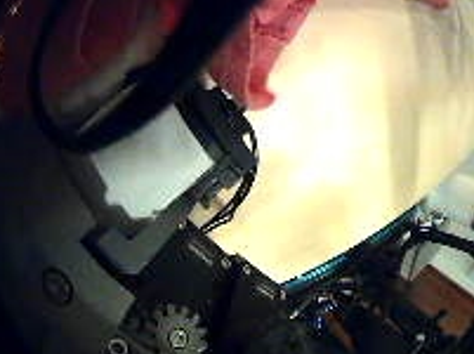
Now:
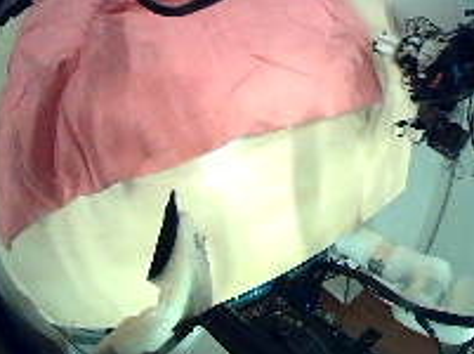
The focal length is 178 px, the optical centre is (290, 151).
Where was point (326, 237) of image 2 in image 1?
[426, 179]
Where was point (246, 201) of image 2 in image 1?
[319, 82]
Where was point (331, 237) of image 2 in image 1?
[430, 180]
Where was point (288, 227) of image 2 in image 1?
[386, 151]
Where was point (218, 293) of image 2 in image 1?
[270, 274]
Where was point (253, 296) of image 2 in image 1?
[321, 274]
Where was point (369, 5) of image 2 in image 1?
out of view
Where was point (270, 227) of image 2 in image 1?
[360, 146]
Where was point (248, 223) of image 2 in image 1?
[325, 130]
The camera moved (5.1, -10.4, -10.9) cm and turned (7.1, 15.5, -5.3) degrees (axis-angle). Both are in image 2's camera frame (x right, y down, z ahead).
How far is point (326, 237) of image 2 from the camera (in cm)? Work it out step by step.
Match in image 1: (426, 179)
Lens distortion: too large to triangulate
Depth by eye ≈ 37.5 cm
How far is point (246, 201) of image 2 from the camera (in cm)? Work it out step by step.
Match in image 1: (319, 82)
Lens distortion: small
Without the rotation = (319, 82) rotated by (-7.1, -15.5, 5.3) degrees = (275, 108)
Disparity in y = 108 − 201 = -93 px
Pixels from centre = 108 − 151 = -43 px
Depth = (focal length × move down − pixels from centre × move ahead) ÷ disparity = (178 × (-10.4) − (-43) × (-10.9)) ÷ (-93) = (-1851.2 − 468.7) ÷ (-93) = -2319.9 ÷ (-93) = 24.9 cm
